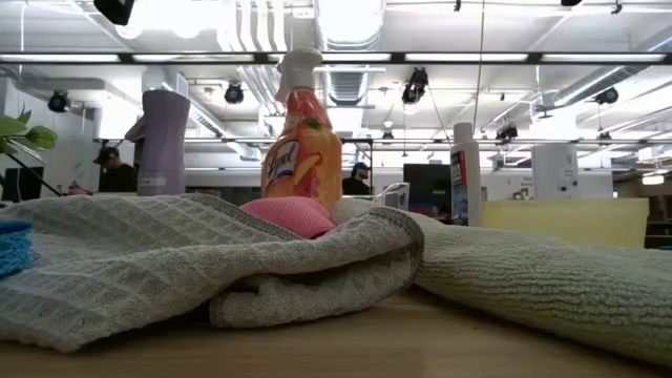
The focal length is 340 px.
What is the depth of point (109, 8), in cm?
45.3
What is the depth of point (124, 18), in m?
0.477
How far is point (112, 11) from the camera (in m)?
0.456
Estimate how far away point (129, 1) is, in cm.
48.2
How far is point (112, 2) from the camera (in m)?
0.473
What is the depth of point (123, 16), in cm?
48.2
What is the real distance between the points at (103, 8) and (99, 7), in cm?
0.6
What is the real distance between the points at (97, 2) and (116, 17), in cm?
2.4
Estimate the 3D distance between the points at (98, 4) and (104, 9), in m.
0.011
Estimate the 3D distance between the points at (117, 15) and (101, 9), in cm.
1.8
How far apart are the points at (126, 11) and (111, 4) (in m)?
0.018
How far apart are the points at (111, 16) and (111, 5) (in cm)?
2.1
